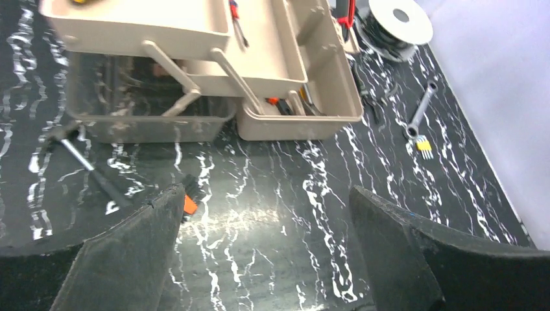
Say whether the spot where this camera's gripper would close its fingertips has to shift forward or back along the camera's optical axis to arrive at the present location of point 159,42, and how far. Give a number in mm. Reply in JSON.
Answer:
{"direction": "forward", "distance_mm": 143}

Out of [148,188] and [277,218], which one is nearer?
[148,188]

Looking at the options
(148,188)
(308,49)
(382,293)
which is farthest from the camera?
(308,49)

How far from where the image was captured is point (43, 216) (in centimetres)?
37.5

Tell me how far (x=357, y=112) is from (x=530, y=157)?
53.0cm

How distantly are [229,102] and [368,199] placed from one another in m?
0.337

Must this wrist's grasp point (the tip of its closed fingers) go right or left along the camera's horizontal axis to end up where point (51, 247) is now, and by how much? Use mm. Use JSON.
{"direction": "left", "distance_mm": 51}

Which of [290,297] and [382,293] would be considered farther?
[290,297]

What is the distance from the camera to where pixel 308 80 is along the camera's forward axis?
611 millimetres

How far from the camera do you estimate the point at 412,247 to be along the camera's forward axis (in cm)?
8.5

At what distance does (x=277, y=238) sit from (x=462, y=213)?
0.442 meters

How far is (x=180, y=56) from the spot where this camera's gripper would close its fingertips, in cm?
23.3

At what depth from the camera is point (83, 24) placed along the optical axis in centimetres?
26.1

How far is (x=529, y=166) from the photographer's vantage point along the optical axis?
2.244ft

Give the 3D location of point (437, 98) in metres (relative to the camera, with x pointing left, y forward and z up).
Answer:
(-0.454, 0.753, 0.163)

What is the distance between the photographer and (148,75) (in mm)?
511

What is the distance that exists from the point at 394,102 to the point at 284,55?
379 mm

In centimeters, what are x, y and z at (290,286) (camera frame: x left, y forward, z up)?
(-3.3, 44.0, -20.3)

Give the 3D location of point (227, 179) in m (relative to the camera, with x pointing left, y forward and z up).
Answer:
(0.071, 0.479, -0.036)

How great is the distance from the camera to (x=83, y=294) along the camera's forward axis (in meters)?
0.070

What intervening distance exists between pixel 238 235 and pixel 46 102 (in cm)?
36.8

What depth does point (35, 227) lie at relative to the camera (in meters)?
0.368

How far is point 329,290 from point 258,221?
162mm

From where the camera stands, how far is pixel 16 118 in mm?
413

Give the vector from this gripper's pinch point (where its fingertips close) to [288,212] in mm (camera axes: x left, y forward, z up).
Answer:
(-34, 340, -77)

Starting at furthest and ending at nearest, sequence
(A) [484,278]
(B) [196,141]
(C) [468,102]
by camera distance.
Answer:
(C) [468,102] > (B) [196,141] > (A) [484,278]
